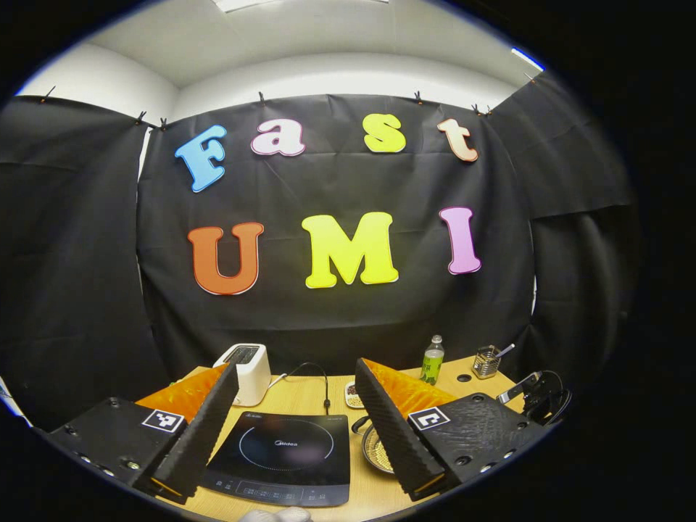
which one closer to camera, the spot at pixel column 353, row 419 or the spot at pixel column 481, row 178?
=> the spot at pixel column 353, row 419
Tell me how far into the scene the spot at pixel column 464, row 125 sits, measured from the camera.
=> 82.2 centimeters
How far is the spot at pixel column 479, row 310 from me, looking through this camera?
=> 82.3 centimeters
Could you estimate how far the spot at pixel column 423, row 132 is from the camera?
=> 81.2 centimeters
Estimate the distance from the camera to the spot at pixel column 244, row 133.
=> 74.7 centimeters
